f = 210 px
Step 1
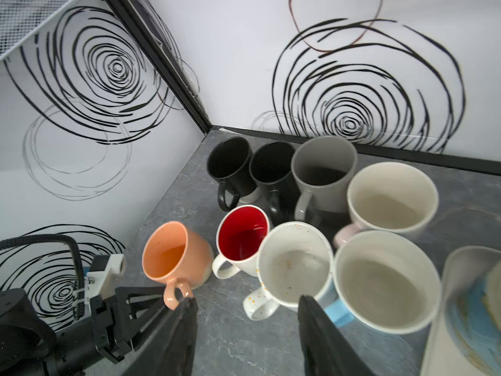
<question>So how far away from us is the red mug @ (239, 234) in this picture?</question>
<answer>354 mm</answer>
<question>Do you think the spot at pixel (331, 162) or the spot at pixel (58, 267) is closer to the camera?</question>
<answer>the spot at pixel (331, 162)</answer>
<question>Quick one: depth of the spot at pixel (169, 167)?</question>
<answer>626 mm</answer>
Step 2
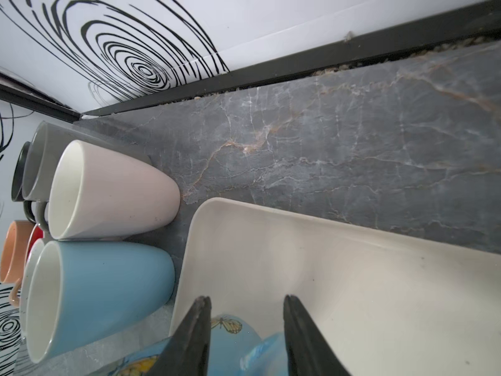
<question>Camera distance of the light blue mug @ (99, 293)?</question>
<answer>162 mm</answer>
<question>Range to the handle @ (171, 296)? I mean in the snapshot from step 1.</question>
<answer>302 mm</answer>
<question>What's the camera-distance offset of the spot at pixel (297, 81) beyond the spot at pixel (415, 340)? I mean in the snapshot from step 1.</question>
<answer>169 mm</answer>
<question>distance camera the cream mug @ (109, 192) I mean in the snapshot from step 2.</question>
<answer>172 mm</answer>
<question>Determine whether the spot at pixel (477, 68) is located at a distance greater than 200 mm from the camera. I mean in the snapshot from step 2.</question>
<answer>no</answer>
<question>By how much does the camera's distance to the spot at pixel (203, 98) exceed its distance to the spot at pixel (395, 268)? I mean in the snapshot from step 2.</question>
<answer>130 mm</answer>
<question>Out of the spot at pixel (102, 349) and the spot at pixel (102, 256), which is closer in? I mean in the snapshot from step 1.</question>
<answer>the spot at pixel (102, 349)</answer>
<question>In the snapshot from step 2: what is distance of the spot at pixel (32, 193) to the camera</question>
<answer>202 mm</answer>
